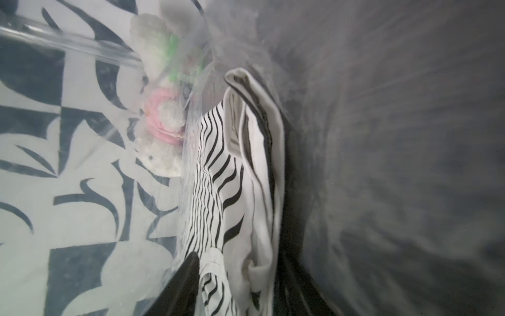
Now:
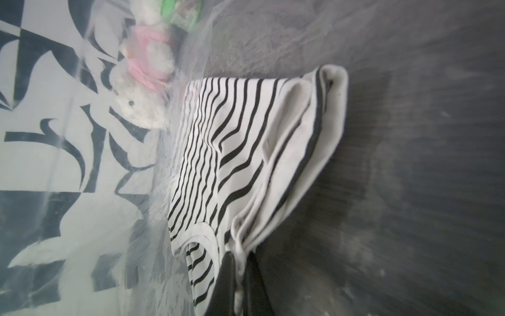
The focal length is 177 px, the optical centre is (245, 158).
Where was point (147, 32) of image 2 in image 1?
[158, 92]
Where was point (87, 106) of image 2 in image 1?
[117, 161]
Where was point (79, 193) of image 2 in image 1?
[115, 243]
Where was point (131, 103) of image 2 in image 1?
[150, 157]
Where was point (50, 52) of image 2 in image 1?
[84, 121]
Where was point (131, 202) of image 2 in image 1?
[161, 245]
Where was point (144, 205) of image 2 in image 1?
[172, 246]
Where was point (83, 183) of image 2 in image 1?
[118, 233]
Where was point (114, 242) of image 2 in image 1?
[148, 287]
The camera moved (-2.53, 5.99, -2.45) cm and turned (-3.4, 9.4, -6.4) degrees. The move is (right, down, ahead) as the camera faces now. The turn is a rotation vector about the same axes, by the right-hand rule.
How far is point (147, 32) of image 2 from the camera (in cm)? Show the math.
In image 1: (158, 92)
Lens distortion: small, but non-square pixels can throw off triangulation
Estimated depth ≈ 33.1 cm
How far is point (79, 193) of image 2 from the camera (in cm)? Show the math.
In image 1: (115, 243)
Lens distortion: small, but non-square pixels can throw off triangulation
Estimated depth ≈ 45.4 cm
